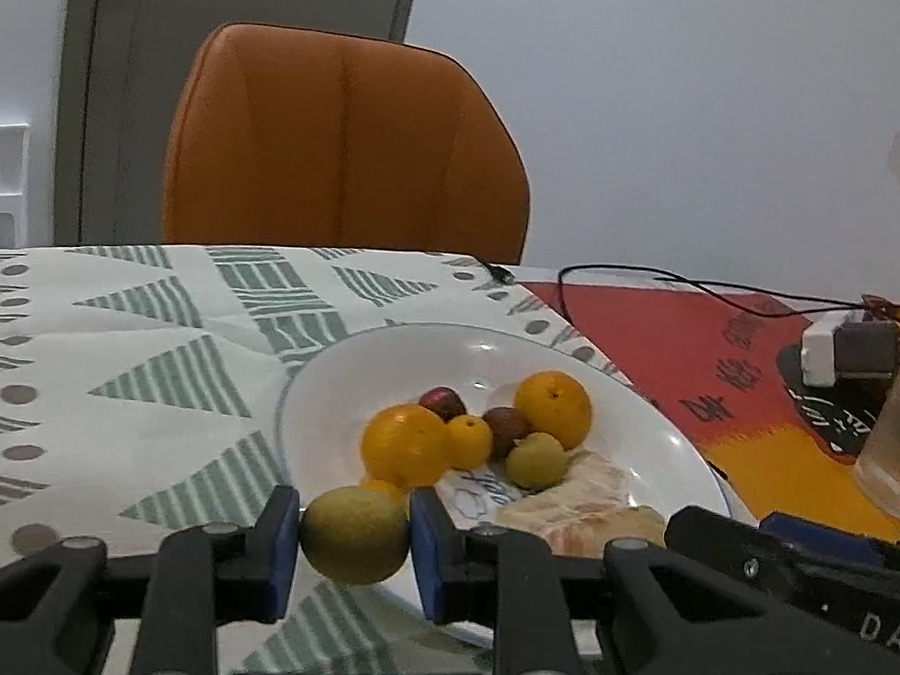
From this view, does the small yellow-green round fruit at (537, 460) appear wider than 2 inches? (yes/no)
no

Which direction, right or left, gets the white plate at (370, 370) over to the small yellow-green round fruit at (537, 460)?
right

Which direction, right or left, would a robot push the small yellow-green round fruit at (537, 460) to get it to the frosted plastic cup at (896, 467)?
right

